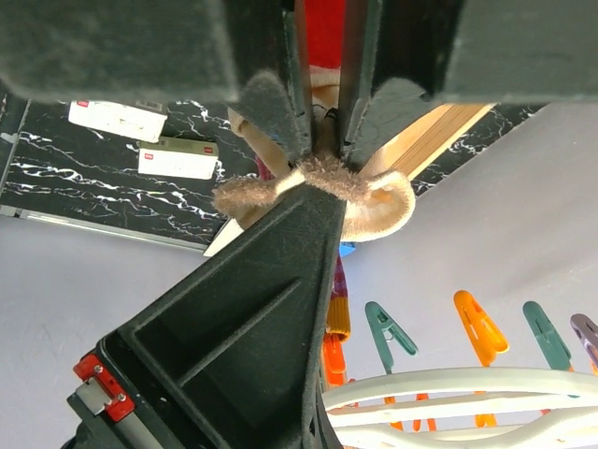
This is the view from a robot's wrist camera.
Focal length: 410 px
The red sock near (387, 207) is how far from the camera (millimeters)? Maybe 138 millimetres.
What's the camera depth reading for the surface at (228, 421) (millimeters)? Estimated at 128 millimetres.
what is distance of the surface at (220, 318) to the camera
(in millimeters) Somewhere near 132 millimetres.
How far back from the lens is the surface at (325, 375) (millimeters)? Looks like 385 millimetres.
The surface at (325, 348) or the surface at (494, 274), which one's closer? The surface at (325, 348), I think.
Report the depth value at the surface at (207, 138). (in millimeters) The camera is 640 millimetres from the surface at (207, 138).
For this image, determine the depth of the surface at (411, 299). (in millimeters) Close to 850 millimetres.
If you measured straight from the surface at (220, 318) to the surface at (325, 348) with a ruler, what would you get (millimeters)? It's about 273 millimetres.
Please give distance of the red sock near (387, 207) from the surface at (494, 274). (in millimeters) Around 675 millimetres, point to point.
